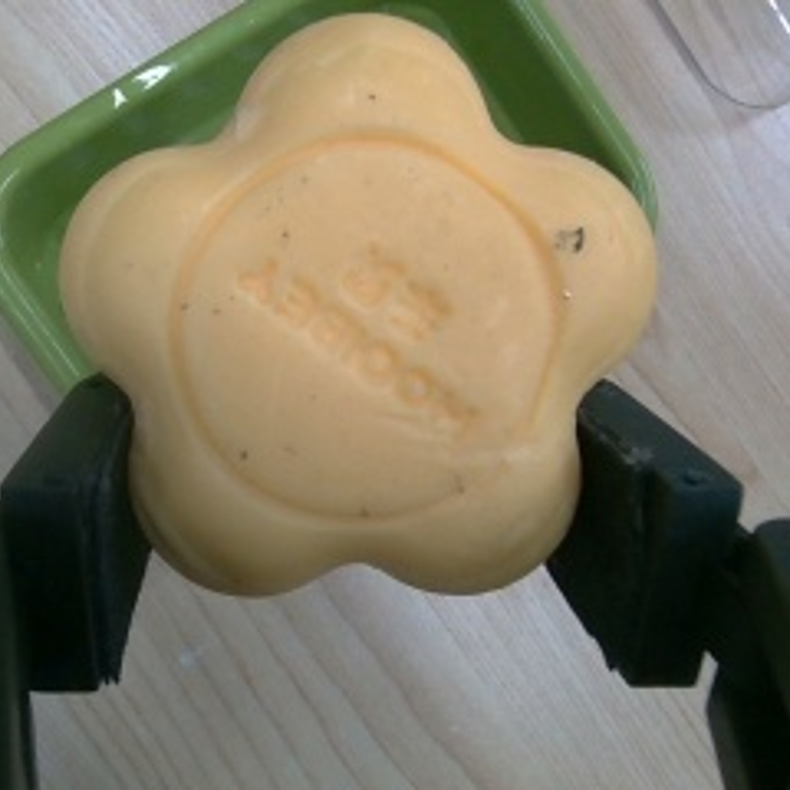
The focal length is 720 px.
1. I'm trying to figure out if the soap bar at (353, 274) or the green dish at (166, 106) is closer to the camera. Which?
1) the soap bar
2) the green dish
1
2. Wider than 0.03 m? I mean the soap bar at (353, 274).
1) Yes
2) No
1
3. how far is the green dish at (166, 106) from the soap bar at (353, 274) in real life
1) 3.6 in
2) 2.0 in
1
